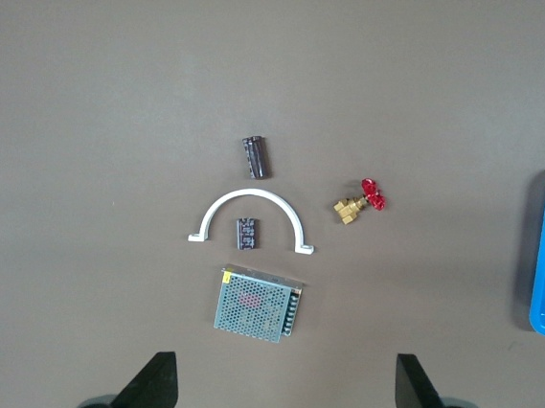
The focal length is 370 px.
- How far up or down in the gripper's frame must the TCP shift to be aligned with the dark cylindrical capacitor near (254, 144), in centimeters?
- up 16.2cm
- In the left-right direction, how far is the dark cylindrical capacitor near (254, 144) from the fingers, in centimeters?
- left 7.4cm
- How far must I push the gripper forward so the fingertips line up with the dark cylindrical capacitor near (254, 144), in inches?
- about 16.1in
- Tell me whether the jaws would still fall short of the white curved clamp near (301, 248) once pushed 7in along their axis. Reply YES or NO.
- YES
